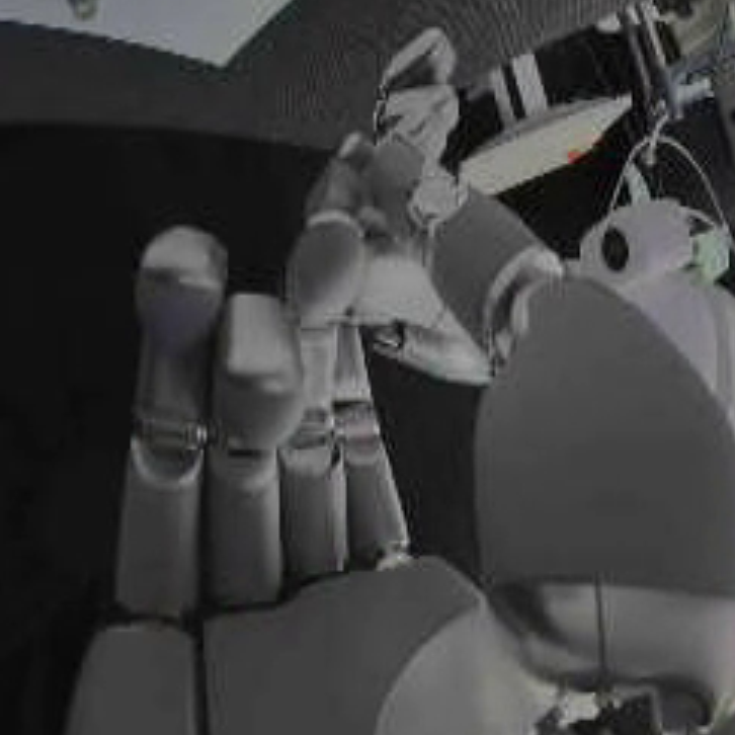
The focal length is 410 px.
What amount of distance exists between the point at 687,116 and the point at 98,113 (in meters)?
1.345

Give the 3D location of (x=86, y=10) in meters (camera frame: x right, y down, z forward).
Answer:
(-0.172, -0.162, 0.173)

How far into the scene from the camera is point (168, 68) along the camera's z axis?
30.2cm

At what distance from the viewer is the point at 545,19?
1.442ft

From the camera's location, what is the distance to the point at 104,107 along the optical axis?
306mm

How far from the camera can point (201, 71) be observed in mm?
331

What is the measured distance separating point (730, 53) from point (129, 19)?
1.247m

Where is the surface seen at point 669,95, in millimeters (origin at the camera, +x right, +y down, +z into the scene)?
(781, -563, 780)

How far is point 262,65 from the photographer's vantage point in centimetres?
36.6

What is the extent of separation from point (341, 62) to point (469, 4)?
0.512ft

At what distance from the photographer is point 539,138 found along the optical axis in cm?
119.3

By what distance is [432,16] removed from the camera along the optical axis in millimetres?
382

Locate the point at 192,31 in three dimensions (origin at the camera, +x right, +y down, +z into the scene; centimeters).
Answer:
(-14.6, -21.1, 26.9)

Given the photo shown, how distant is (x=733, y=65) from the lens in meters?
0.687

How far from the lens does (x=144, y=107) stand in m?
0.339
